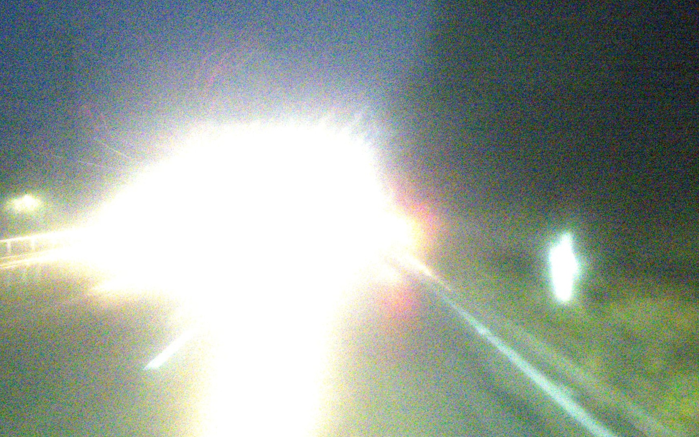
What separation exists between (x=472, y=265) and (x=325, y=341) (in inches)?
428

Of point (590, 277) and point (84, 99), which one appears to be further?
point (84, 99)

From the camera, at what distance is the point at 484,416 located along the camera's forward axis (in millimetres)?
9898

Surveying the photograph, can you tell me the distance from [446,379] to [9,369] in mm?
4080

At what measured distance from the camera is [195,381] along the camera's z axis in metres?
11.8

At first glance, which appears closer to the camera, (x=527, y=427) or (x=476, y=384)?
(x=527, y=427)

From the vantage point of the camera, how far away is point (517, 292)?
1866 cm

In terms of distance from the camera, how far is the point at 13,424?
9.69 m

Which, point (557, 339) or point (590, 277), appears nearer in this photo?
point (557, 339)

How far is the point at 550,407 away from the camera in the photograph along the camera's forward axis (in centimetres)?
1060

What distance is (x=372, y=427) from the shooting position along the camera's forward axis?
9468 millimetres

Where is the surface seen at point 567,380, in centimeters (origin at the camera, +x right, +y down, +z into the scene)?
(182, 134, 1156)

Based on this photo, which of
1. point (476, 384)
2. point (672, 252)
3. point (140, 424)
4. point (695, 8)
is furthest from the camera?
point (672, 252)

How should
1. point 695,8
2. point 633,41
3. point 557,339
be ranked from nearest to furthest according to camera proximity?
point 557,339 → point 695,8 → point 633,41

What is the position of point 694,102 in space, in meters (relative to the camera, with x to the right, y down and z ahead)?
(6.83, -2.27, 27.44)

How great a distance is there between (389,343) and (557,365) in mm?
2147

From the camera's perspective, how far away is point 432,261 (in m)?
29.6

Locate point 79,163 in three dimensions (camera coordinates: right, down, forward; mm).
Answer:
(-8271, -1681, 42614)

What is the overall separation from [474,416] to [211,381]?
2.67 metres

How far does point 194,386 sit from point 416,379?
1.99 meters

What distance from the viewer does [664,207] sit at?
33.1m

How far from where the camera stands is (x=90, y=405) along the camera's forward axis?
10350mm

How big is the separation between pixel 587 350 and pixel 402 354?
1813 mm
